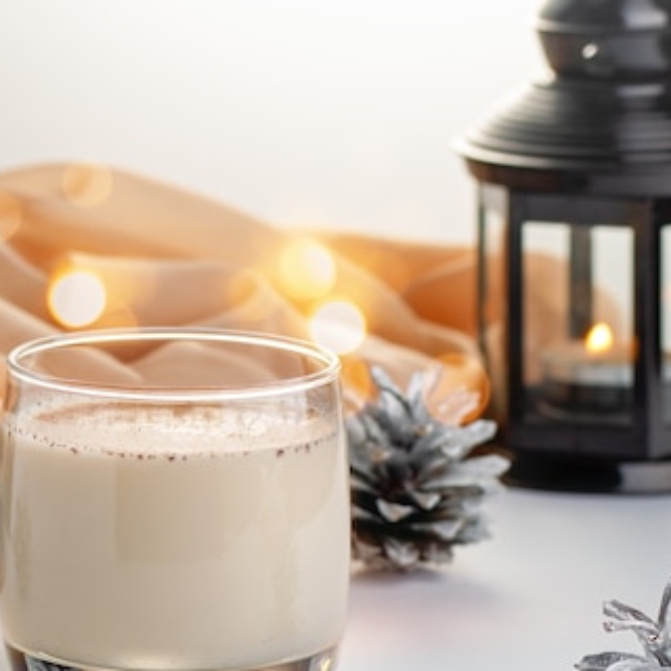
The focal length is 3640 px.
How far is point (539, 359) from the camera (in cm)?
122.0
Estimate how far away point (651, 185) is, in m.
1.169
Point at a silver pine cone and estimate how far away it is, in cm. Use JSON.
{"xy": [416, 477], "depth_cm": 109.7}
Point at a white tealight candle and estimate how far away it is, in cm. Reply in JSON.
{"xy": [596, 372], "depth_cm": 120.3}
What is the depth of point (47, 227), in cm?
129.9
